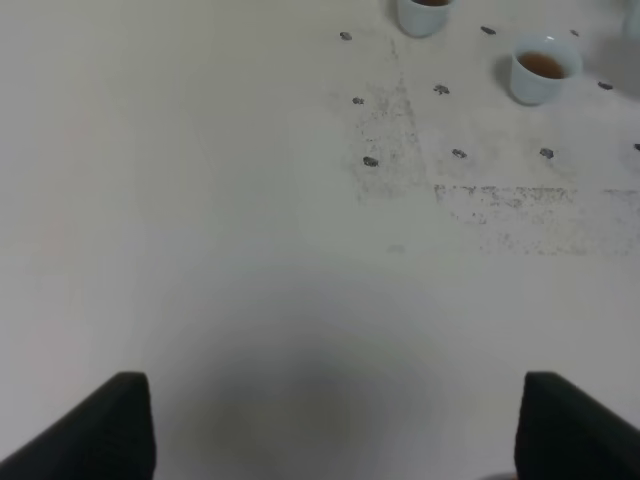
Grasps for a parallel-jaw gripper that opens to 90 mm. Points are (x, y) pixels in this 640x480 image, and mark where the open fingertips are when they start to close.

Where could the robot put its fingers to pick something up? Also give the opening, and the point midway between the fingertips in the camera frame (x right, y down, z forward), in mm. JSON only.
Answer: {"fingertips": [[491, 63], [577, 102]], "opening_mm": 78, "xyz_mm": [174, -135, 510]}

